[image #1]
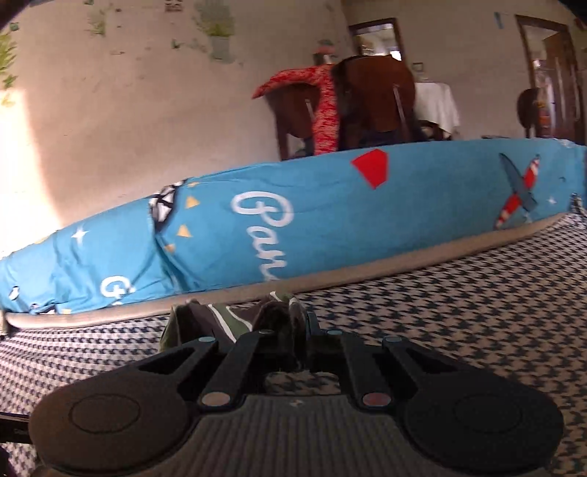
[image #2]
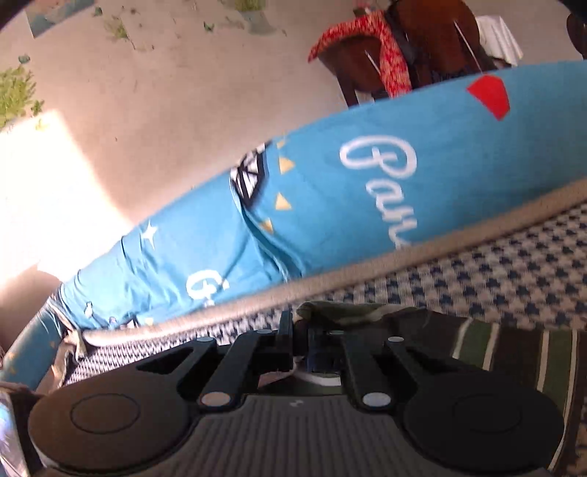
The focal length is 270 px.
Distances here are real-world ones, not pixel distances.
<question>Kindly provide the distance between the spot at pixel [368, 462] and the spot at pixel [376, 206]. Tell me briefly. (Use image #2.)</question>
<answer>Roughly 28.8 centimeters.</answer>
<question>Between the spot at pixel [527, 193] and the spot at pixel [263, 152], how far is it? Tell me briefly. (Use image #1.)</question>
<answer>About 127.4 centimeters apart.</answer>
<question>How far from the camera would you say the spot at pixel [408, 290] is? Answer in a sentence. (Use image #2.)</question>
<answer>I'd say 25.5 centimeters.</answer>
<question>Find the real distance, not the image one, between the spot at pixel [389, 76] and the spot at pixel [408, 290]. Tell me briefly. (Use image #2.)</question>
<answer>92.5 centimeters or so.</answer>
